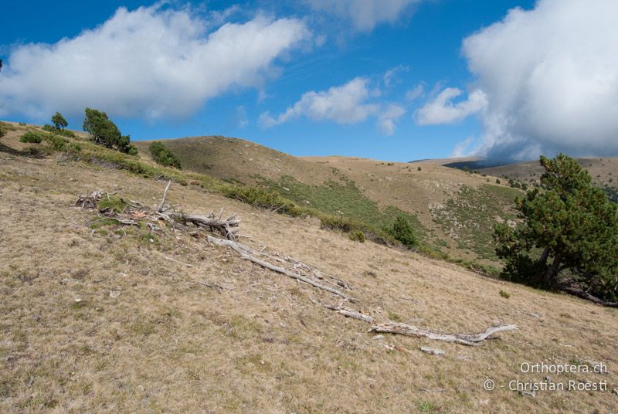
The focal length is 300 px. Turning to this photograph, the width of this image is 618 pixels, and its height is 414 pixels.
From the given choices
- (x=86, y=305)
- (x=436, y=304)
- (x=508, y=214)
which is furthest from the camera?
(x=508, y=214)

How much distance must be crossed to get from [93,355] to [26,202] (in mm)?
9968

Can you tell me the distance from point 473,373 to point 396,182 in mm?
58743

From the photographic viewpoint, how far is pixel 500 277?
2345 cm

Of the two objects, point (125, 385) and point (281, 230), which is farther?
point (281, 230)

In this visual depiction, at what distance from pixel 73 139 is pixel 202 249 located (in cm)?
3337

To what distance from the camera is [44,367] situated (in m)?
5.68

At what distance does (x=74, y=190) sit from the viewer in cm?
1570

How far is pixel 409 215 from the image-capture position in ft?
169

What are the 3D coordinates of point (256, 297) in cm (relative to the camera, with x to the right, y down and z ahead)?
(-181, 310, 1034)

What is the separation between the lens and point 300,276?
12.4m

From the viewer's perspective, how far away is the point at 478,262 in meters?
36.0

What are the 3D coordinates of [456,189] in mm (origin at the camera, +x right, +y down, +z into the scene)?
(29948, -3537, 61625)

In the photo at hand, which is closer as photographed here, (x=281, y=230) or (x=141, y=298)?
(x=141, y=298)

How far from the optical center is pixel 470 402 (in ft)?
24.6

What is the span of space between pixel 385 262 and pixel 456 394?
35.0ft

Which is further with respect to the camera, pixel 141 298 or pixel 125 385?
pixel 141 298

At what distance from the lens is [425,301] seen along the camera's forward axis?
44.7ft

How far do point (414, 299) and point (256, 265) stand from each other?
723 centimetres

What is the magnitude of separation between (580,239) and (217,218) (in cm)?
2214

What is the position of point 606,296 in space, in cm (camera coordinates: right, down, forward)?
(1968, 596, 2006)

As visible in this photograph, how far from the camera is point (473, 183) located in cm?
6638

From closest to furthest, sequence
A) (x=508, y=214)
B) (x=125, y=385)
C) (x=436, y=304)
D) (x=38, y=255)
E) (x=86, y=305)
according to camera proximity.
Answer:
(x=125, y=385) < (x=86, y=305) < (x=38, y=255) < (x=436, y=304) < (x=508, y=214)
